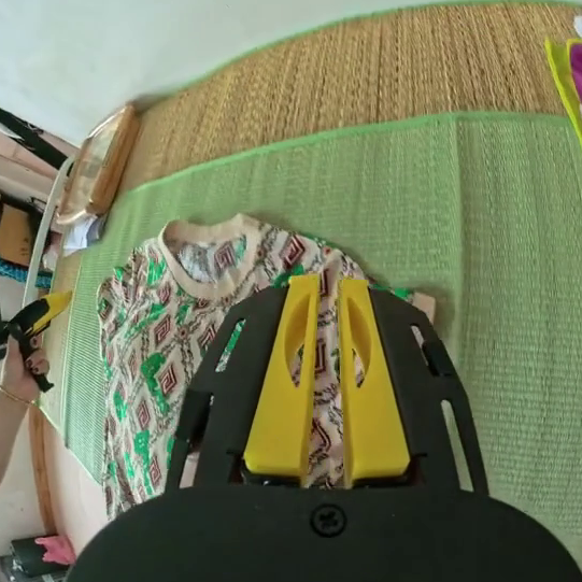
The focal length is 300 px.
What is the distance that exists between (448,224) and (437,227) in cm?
1.3

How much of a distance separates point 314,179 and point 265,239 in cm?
11.3

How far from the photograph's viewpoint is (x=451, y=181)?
307 mm

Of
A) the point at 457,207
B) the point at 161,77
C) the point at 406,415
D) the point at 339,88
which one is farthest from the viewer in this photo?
the point at 161,77

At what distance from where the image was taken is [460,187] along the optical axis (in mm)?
300

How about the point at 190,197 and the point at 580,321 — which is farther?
the point at 190,197

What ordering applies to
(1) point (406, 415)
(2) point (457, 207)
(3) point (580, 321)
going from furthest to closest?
(2) point (457, 207) → (3) point (580, 321) → (1) point (406, 415)

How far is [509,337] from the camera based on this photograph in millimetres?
249

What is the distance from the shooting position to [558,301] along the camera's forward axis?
0.23m

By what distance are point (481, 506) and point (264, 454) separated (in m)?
0.05

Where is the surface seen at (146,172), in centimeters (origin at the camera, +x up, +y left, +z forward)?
(29.8, 37.6, 69.9)

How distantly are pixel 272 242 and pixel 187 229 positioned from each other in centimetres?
20.3

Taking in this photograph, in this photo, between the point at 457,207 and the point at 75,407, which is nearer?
the point at 457,207

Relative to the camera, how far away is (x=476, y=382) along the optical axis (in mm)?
258

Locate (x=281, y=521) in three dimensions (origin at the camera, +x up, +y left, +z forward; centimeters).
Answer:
(-4.1, 0.3, 4.5)

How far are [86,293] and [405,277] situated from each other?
0.85 meters

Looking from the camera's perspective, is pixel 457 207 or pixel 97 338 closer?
pixel 457 207

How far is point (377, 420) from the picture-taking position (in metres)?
0.07

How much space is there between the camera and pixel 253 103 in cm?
53.1

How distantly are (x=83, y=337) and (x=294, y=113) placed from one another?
2.571 feet

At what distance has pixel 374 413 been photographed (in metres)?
0.07

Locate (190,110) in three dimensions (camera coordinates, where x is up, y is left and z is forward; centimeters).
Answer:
(44.4, 26.0, 65.7)

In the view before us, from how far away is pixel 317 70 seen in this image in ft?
1.51
